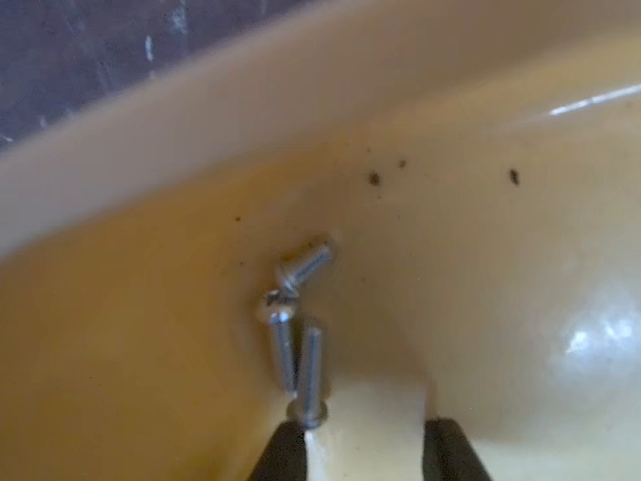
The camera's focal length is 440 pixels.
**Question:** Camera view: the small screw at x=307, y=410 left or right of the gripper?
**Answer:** That's left.

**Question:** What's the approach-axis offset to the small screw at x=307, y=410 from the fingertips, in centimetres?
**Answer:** Approx. 0.8 cm.

